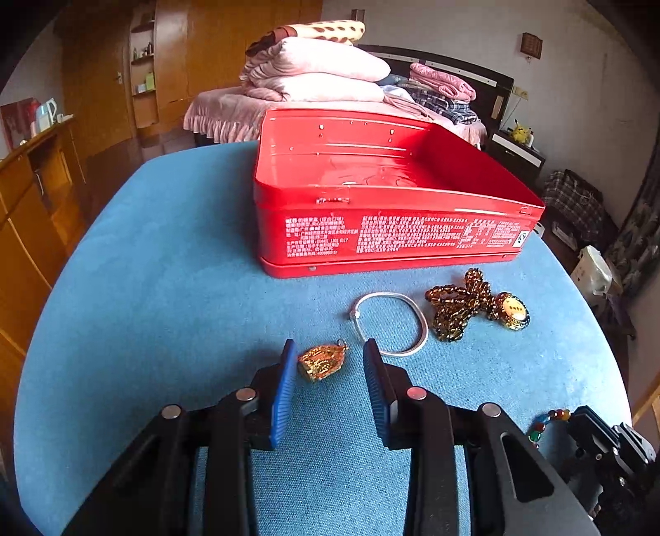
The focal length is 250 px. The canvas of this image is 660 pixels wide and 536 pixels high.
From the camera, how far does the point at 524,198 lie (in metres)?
0.186

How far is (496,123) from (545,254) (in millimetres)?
2331

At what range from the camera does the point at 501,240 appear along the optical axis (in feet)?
0.594

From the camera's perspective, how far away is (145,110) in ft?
6.354

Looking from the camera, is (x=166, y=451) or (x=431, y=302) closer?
(x=166, y=451)

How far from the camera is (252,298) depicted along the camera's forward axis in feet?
0.509

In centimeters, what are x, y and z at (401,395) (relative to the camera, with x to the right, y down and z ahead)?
(2.4, 3.9, 7.7)

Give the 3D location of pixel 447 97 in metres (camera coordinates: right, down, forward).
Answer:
(0.772, -1.209, 1.204)

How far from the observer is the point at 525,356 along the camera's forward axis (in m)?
0.138

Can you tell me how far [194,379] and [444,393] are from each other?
0.137 metres

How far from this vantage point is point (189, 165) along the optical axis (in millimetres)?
284

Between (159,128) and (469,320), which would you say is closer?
(469,320)

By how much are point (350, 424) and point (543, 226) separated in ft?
6.790

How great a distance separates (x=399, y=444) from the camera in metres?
0.064

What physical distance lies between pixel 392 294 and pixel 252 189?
178 mm

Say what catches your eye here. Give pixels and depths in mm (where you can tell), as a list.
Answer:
- round pendant [466,309]: 146 mm
- blue table [165,289]: 152 mm
- open red tin box [387,206]: 137 mm
- silver bangle [392,322]
- gold pendant [321,362]: 126 mm
- nightstand [515,153]: 1403 mm

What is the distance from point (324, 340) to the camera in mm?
141

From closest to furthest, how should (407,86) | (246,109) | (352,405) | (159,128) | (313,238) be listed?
(352,405) < (313,238) < (246,109) < (407,86) < (159,128)
